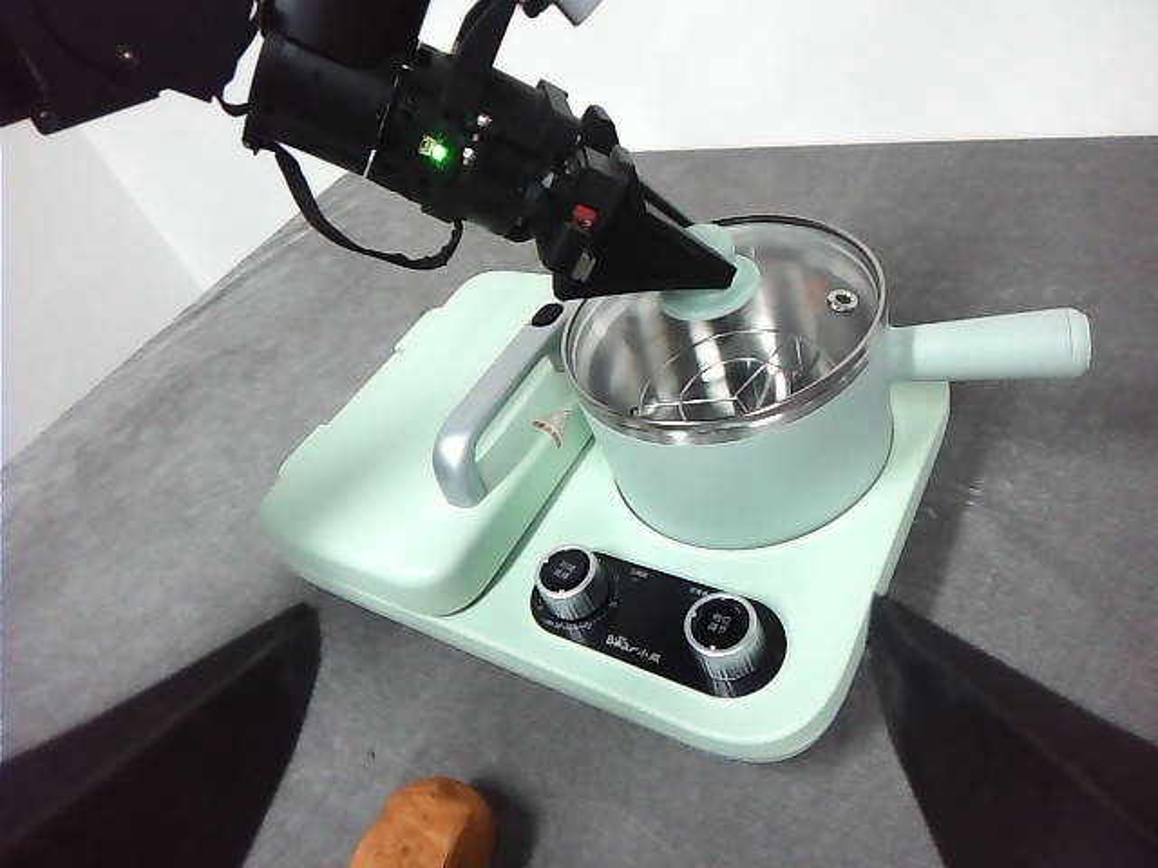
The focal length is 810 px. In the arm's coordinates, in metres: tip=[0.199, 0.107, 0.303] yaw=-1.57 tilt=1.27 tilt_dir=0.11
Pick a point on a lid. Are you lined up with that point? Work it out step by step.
Lid: at (815, 299)
Spot straight below the gripper: below the image
Error right in the image ≈ 0.065 m
Error up in the image ≈ 0.254 m
Image right, in the arm's axes = (cos(yaw), sin(yaw)) = (cos(-1.57), sin(-1.57)) = (0.001, -1.000)
Image up, in the arm's axes = (-sin(yaw), cos(yaw)) = (1.000, 0.001)
Move = error right × image right + error up × image up = 0.065 × (0.001, -1.000) + 0.254 × (1.000, 0.001) = (0.254, -0.065) m
New position = tip + move = (0.199, 0.107) + (0.254, -0.065) = (0.453, 0.042) m
Length of the move = √(0.254² + (-0.065)²) = 0.262 m
Lined up (within 0.02 m)? 0.262 ≥ 0.02, so no
